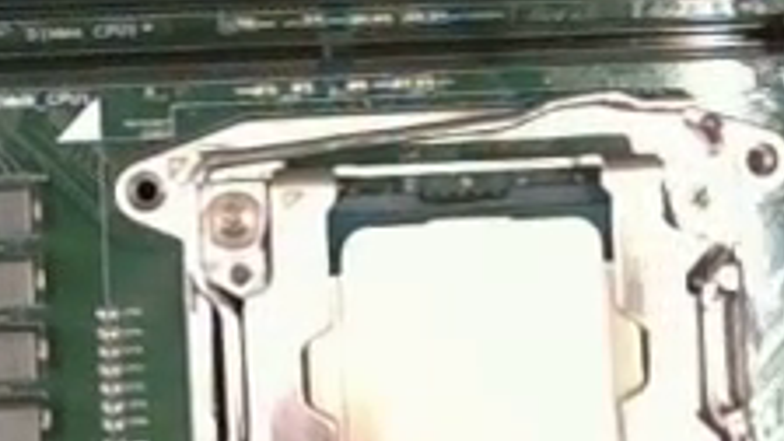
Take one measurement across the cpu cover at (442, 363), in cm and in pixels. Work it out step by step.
Actual span ≈ 8.5 cm
Edge pixels: (188, 380), (754, 343)
Apparent span = √((754 − 188)² + (380 − 343)²) = 567 px
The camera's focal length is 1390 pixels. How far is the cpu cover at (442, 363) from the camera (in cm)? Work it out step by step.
Distance from the camera = focal length × actual span / apparent span = 1390 × 8.5 / 567 = 20.8 cm
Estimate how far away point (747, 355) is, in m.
0.208
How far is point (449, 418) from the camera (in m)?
0.201
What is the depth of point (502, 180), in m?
0.206
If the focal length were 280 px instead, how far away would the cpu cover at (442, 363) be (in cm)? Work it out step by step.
Distance from the camera = focal length × actual span / apparent span = 280 × 8.5 / 567 = 4.2 cm
